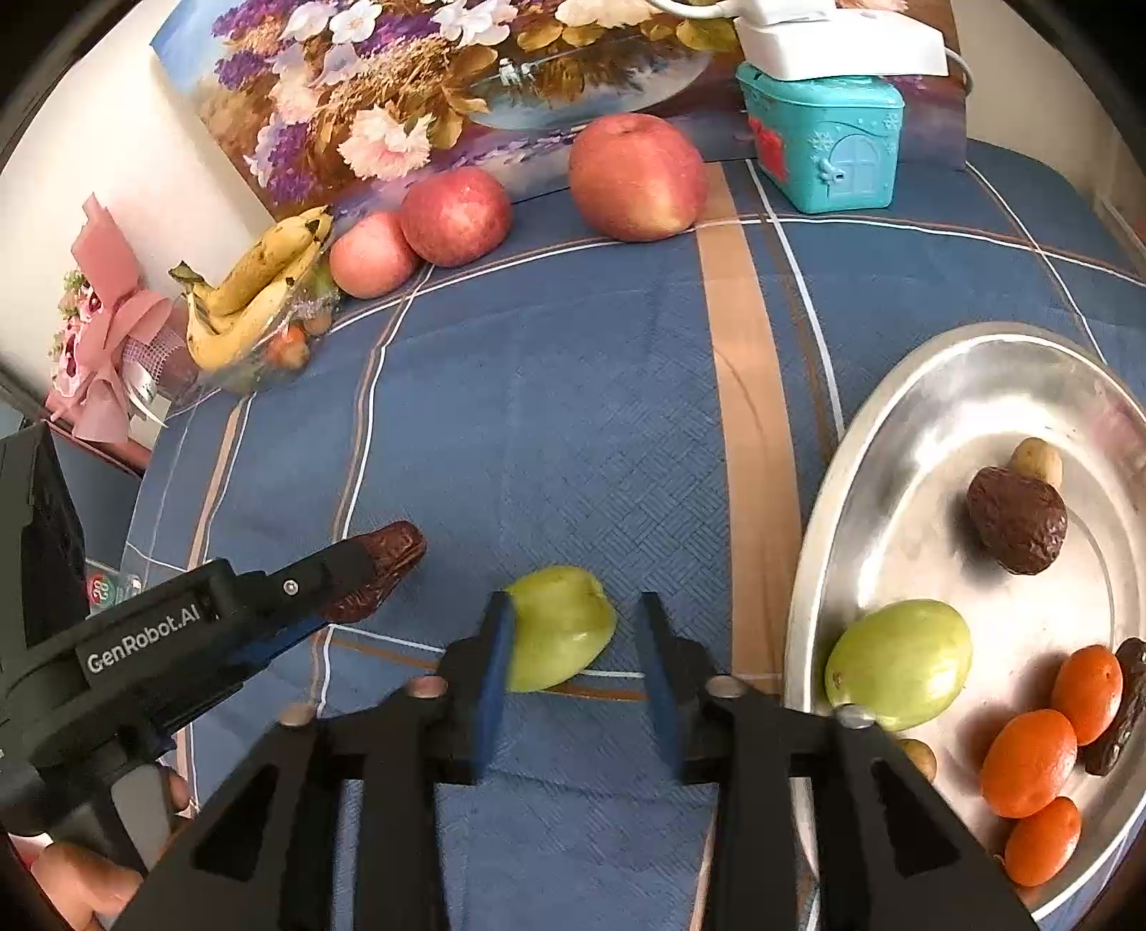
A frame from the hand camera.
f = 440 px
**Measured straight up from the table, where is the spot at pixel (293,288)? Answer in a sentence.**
Relative to the table, the height of the spot at pixel (293,288) is 49 mm.

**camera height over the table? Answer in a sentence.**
The lens's height over the table is 147 mm.

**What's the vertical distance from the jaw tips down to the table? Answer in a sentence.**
To bring its tips level with the table, the hand must descend 22 mm.

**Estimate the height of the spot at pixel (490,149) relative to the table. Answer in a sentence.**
Relative to the table, the height of the spot at pixel (490,149) is 40 mm.

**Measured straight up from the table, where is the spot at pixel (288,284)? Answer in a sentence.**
Relative to the table, the height of the spot at pixel (288,284) is 52 mm.

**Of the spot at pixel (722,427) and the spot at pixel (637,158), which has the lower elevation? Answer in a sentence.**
The one that's lower is the spot at pixel (722,427).

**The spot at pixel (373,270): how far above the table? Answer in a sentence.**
Measured up from the table, the spot at pixel (373,270) is at 22 mm.

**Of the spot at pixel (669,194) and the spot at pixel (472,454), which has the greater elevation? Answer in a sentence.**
Of the spot at pixel (669,194) and the spot at pixel (472,454), the spot at pixel (669,194) is higher.

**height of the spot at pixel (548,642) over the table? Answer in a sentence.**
Measured up from the table, the spot at pixel (548,642) is at 42 mm.

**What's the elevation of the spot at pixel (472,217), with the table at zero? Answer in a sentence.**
The spot at pixel (472,217) is 27 mm above the table.

